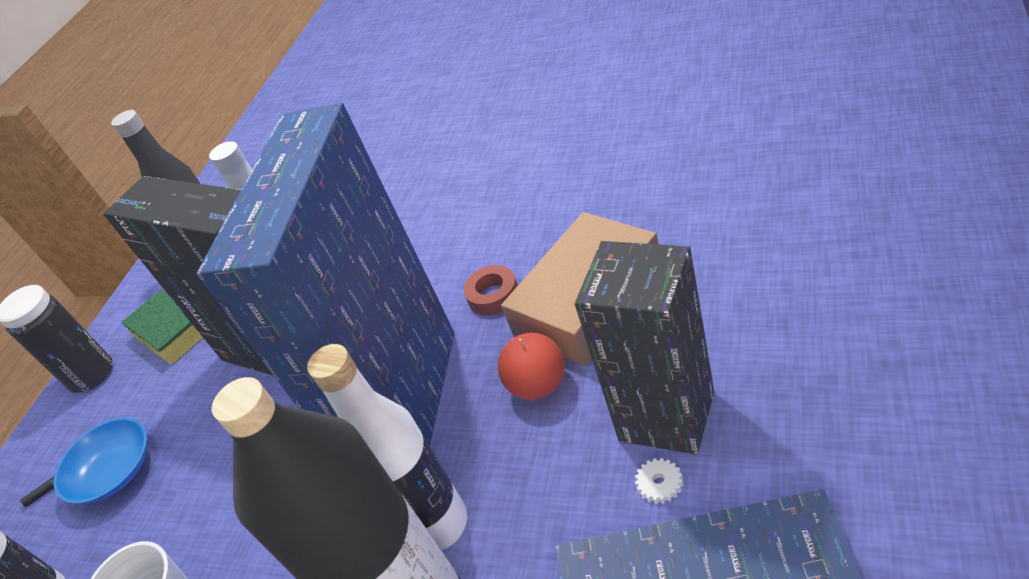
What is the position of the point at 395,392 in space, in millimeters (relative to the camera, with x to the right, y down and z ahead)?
(-106, 91, 738)

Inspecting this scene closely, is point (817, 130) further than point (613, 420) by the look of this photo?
Yes

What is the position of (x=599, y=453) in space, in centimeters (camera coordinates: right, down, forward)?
(7.6, 14.7, 74.4)

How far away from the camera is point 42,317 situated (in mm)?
921

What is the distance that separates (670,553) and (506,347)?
0.243m

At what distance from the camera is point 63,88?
154.69 inches

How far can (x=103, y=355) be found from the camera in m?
0.998

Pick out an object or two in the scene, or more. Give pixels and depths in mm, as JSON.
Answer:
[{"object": "gear", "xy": [662, 488], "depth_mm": 694}, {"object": "battery", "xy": [38, 492], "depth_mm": 888}]

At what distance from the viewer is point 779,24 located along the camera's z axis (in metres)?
1.144

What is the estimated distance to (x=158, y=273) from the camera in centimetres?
85.8

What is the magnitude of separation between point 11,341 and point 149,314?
1.946 meters

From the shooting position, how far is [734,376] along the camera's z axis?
0.762m

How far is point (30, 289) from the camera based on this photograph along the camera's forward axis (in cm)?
93.4

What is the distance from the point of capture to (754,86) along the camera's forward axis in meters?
1.061

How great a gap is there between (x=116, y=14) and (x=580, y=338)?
4.547 metres

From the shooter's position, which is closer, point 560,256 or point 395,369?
point 395,369

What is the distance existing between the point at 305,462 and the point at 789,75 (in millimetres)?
833

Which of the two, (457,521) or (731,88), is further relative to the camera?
(731,88)
